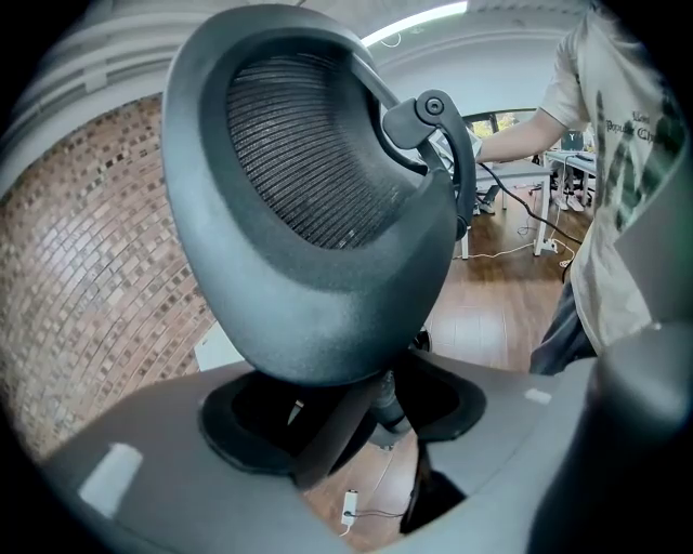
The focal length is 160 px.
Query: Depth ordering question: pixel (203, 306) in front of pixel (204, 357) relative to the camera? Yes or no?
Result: No
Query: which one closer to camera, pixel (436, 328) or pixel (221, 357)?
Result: Pixel (221, 357)
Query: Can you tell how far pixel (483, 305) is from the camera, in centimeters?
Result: ~96.6 centimeters
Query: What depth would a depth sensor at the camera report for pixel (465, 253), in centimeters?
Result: ~131.1 centimeters
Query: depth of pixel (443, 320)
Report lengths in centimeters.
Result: ~103.8 centimeters
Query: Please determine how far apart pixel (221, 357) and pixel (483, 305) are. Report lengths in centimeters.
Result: ~163.7 centimeters
